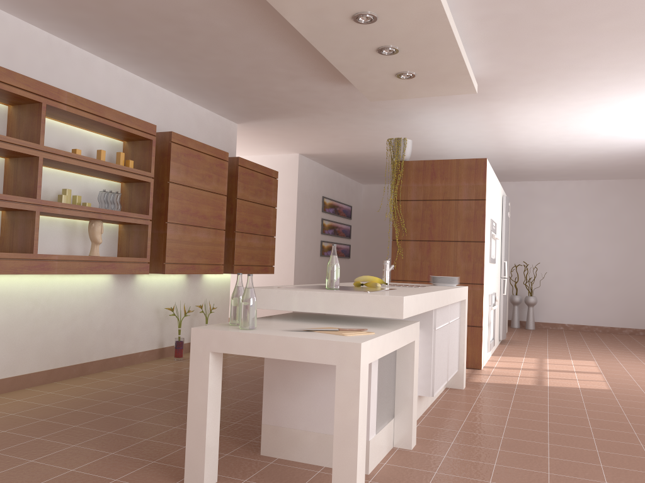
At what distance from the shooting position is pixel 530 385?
4594mm

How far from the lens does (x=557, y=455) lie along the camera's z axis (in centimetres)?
284

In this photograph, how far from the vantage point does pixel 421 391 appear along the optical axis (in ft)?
11.2

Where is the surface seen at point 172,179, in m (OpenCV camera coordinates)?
(-1.26, -0.52, 4.70)

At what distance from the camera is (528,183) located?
9609 mm

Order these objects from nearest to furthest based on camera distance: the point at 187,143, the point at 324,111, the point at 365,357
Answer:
the point at 365,357 < the point at 187,143 < the point at 324,111

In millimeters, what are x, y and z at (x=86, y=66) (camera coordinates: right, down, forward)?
(-1812, -1347, 4290)

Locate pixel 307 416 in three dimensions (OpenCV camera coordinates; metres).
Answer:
(-0.07, 0.82, 2.60)

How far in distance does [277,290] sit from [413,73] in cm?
221

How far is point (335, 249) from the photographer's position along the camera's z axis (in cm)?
284

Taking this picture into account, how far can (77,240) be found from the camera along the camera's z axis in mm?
4150

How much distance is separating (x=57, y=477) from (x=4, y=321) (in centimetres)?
174

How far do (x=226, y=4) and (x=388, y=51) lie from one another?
1088mm

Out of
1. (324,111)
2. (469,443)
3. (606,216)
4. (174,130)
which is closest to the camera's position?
(469,443)

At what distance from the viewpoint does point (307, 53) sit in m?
4.17

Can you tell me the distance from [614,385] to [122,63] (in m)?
4.89

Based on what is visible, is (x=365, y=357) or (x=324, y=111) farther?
(x=324, y=111)

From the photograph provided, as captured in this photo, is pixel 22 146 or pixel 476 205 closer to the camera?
pixel 22 146

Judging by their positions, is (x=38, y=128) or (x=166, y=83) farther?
(x=166, y=83)

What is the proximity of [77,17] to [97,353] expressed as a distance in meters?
2.49

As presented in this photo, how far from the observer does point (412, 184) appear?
18.2ft

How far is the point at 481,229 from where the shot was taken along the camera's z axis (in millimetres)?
5285

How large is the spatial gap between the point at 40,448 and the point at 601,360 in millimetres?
5543
